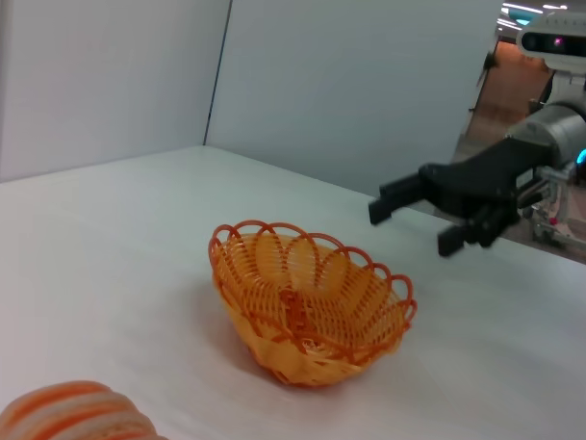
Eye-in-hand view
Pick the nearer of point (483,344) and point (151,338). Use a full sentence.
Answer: Of the two, point (483,344) and point (151,338), the one nearest the camera is point (151,338).
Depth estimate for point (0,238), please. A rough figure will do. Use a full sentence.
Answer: The range from the camera to point (0,238) is 441 millimetres.
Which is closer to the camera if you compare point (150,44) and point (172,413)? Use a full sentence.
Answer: For point (150,44) versus point (172,413), closer to the camera is point (172,413).
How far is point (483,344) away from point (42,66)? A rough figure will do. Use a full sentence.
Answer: Point (483,344) and point (42,66) sit about 456 millimetres from each other.
